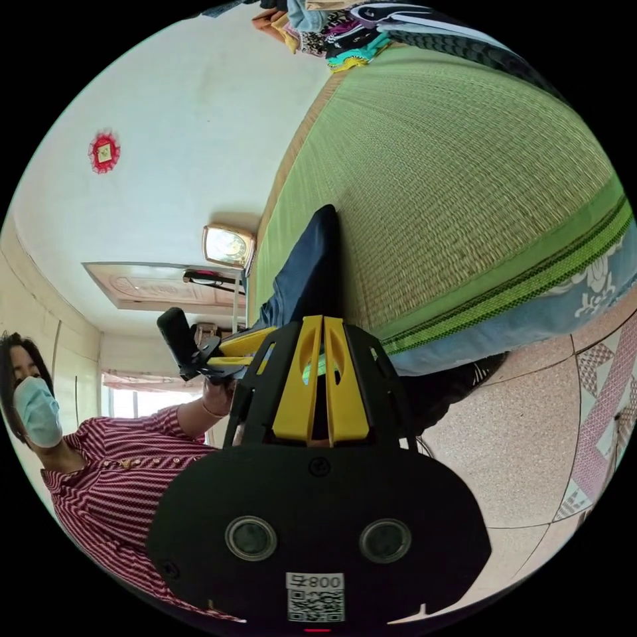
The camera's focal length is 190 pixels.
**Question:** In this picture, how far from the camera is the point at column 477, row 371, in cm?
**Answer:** Roughly 58.7 cm from the viewpoint.

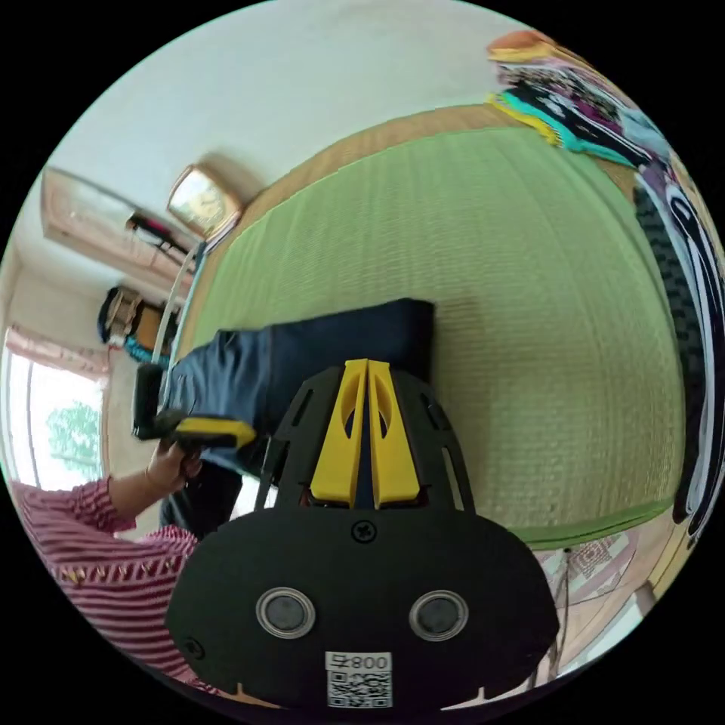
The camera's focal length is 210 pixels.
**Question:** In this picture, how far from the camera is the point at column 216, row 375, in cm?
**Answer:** Roughly 52.1 cm from the viewpoint.

